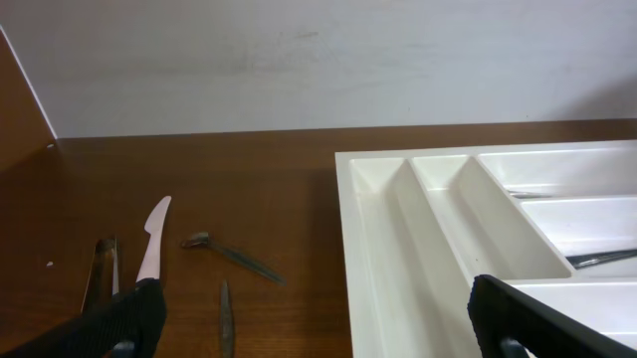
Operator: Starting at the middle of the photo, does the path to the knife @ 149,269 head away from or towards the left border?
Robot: Towards.
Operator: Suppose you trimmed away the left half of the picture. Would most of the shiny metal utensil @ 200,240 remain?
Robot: No.
